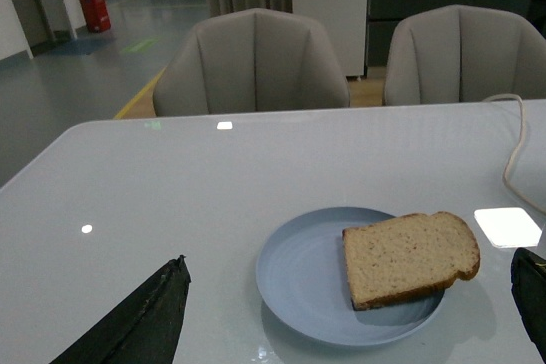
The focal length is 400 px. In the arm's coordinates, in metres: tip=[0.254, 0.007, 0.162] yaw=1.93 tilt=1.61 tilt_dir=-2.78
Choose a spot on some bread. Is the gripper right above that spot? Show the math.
Bread: pixel (403, 258)
Where the gripper would land: below the image
Offset right in the image ≈ 0.100 m
Offset up in the image ≈ 0.238 m
Image right, in the arm's axes = (cos(yaw), sin(yaw)) = (cos(1.93), sin(1.93)) = (-0.352, 0.936)
Image up, in the arm's axes = (-sin(yaw), cos(yaw)) = (-0.936, -0.352)
Move = offset right * image right + offset up * image up = 0.100 * (-0.352, 0.936) + 0.238 * (-0.936, -0.352) = (-0.258, 0.010) m
New position = tip + move = (0.254, 0.007) + (-0.258, 0.010) = (-0.004, 0.017) m
Distance to move = sqrt((-0.258)^2 + 0.010^2) = 0.258 m
Lined up (within 0.02 m)? 0.258 >= 0.02, so no
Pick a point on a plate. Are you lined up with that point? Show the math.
Plate: pixel (300, 270)
Where the gripper would land: below the image
Offset right in the image ≈ -0.004 m
Offset up in the image ≈ 0.259 m
Image right, in the arm's axes = (cos(yaw), sin(yaw)) = (cos(1.93), sin(1.93)) = (-0.352, 0.936)
Image up, in the arm's axes = (-sin(yaw), cos(yaw)) = (-0.936, -0.352)
Move = offset right * image right + offset up * image up = -0.004 * (-0.352, 0.936) + 0.259 * (-0.936, -0.352) = (-0.241, -0.095) m
New position = tip + move = (0.254, 0.007) + (-0.241, -0.095) = (0.013, -0.088) m
Distance to move = sqrt((-0.241)^2 + (-0.095)^2) = 0.259 m
Lined up (within 0.02 m)? 0.259 >= 0.02, so no
